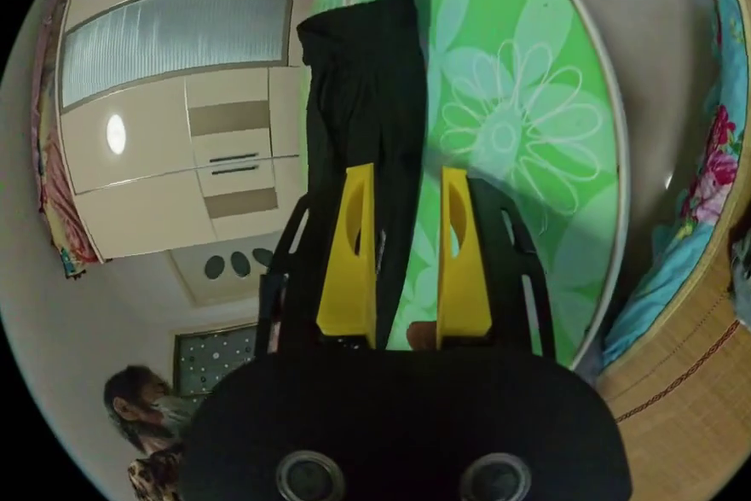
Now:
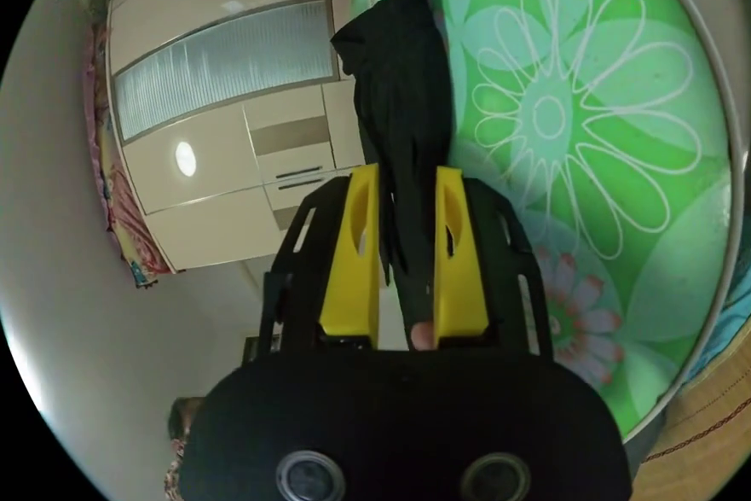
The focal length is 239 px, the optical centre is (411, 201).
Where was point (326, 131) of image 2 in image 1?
[266, 117]
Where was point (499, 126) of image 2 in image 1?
[463, 138]
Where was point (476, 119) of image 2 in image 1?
[443, 129]
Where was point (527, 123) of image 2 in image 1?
[486, 138]
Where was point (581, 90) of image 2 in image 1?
[529, 124]
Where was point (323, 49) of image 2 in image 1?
[276, 32]
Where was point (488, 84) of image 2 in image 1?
[458, 105]
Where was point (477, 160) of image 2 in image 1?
[441, 161]
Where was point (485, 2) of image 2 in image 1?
[469, 42]
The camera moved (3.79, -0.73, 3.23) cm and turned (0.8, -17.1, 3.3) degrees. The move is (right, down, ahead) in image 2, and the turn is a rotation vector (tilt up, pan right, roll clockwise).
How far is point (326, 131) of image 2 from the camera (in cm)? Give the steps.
Match in image 1: (266, 117)
Lens distortion: too large to triangulate
Estimated depth: about 135.0 cm
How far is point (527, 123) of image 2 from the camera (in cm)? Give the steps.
Match in image 1: (486, 138)
Lens distortion: too large to triangulate
Estimated depth: about 10.8 cm
